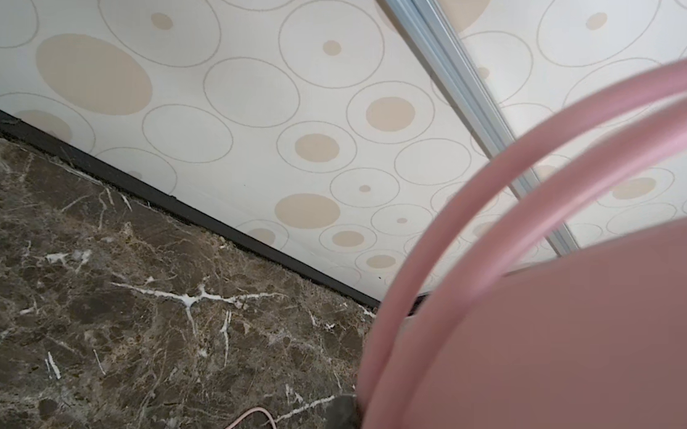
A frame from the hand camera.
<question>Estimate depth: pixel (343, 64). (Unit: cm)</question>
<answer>It's roughly 42.0 centimeters from the lens.</answer>
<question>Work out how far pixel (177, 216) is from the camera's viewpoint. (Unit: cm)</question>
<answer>61.0 centimeters or so.</answer>
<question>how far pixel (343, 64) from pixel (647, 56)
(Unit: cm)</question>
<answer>Around 31.0 centimeters, point to point.</answer>
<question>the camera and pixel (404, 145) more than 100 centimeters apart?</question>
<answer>No.</answer>
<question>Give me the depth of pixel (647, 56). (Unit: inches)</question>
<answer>Somewhere near 15.4 inches.</answer>
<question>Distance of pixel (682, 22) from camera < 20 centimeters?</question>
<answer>No.</answer>
